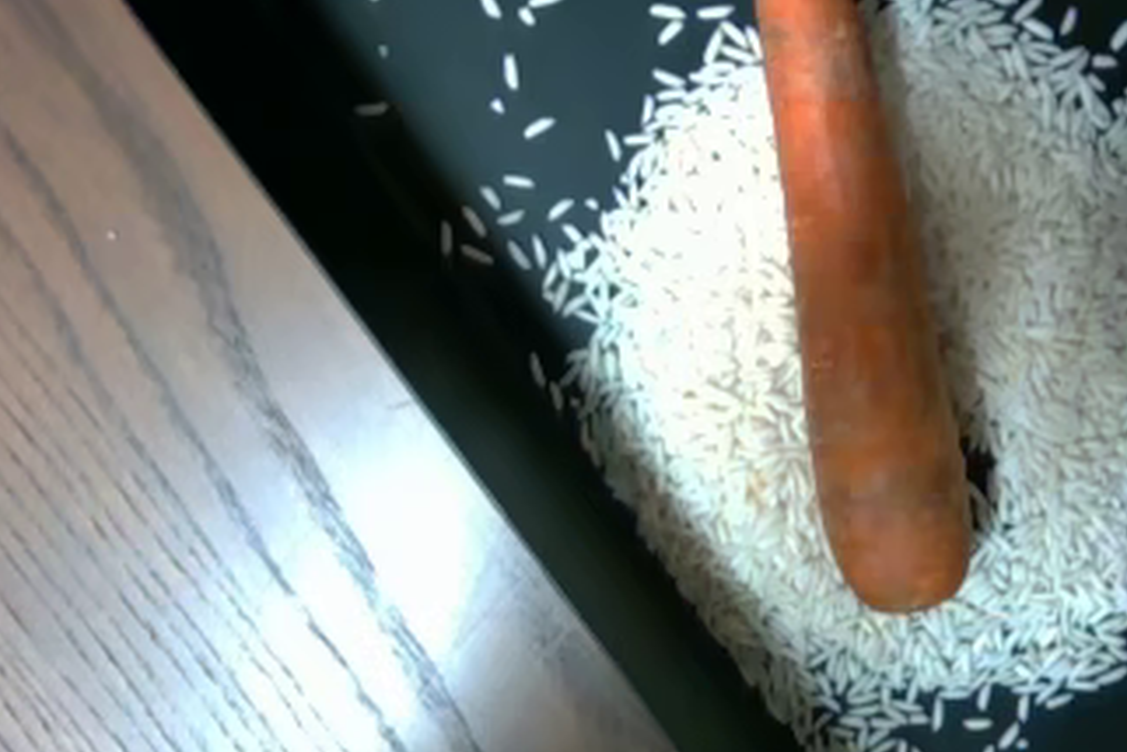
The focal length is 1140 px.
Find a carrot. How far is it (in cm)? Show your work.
Pixel: (880, 417)
Edges: (791, 259), (915, 241)
Size in the image = sqrt((915 - 791)^2 + (259 - 241)^2) = 125 px
True size ≈ 2.3 cm
Distance from the camera = focal length * true size / size in the image = 1140 * 2.3 / 125 = 21.0 cm
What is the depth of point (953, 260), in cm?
22.5
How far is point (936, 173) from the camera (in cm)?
22.1
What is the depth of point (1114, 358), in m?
0.226
